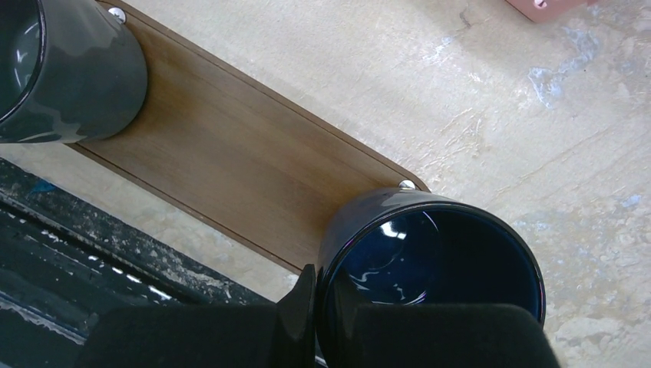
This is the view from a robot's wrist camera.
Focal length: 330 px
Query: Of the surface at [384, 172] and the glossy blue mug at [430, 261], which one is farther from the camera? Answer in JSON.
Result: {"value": "surface at [384, 172]"}
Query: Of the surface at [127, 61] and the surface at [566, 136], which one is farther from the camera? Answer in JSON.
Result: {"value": "surface at [566, 136]"}
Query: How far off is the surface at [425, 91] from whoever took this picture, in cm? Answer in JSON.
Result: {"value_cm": 24.3}
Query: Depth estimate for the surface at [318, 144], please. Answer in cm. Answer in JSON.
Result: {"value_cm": 22.0}
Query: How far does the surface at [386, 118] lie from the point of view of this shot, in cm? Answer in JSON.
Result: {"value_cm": 24.5}
